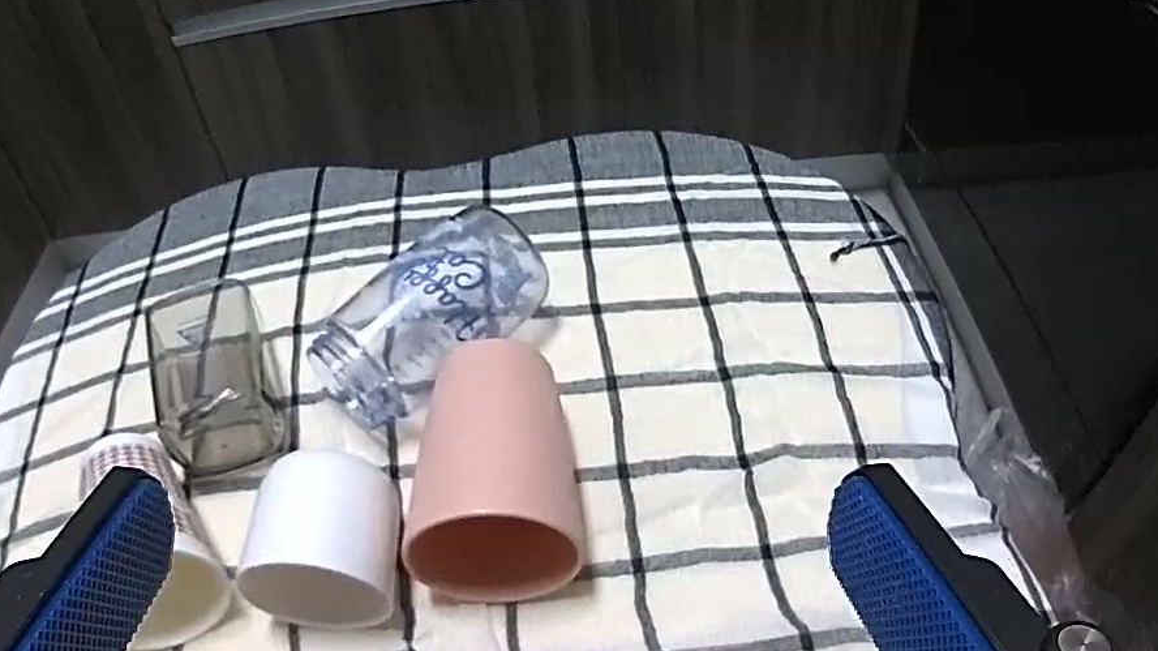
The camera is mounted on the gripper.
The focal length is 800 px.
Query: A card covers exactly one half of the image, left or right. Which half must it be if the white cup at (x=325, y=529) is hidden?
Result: Left.
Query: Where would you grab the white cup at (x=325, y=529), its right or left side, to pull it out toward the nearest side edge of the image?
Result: Left.
